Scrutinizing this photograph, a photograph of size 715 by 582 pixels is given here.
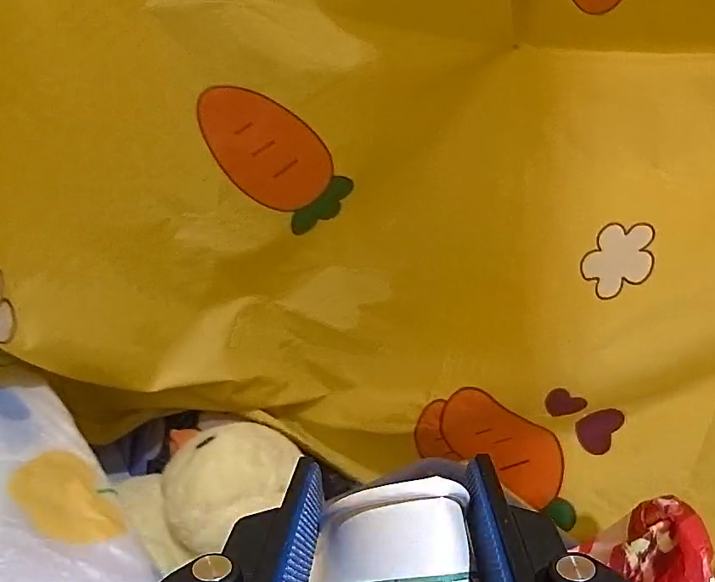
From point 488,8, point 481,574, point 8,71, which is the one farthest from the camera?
point 488,8

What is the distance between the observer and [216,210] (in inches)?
16.19

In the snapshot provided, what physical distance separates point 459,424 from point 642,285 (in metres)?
0.207

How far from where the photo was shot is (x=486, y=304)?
45.9 centimetres

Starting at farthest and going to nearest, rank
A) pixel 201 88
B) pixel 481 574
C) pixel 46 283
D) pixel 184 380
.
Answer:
pixel 184 380 > pixel 201 88 > pixel 46 283 > pixel 481 574

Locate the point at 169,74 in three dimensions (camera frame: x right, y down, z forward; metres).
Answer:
(-0.137, -0.158, 0.335)

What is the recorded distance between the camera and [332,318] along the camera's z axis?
52.4cm

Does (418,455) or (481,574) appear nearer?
(481,574)

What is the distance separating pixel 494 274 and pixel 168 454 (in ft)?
1.163

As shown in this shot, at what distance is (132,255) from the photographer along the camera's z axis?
14.84 inches

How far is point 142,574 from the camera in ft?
0.803

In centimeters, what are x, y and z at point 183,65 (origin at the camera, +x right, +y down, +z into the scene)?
(-12.7, -16.5, 33.6)

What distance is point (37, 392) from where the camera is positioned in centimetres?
32.2

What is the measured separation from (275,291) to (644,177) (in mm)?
347

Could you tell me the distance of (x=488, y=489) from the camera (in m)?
0.097

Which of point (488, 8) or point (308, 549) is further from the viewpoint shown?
point (488, 8)

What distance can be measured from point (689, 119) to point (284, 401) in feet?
1.555

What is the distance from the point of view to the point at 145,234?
38.0cm

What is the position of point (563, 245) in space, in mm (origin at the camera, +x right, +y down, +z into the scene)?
(175, -42, 417)

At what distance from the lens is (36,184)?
0.281 metres

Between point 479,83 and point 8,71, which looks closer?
point 8,71

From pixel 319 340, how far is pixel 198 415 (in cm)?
14.7

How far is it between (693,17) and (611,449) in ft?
1.244
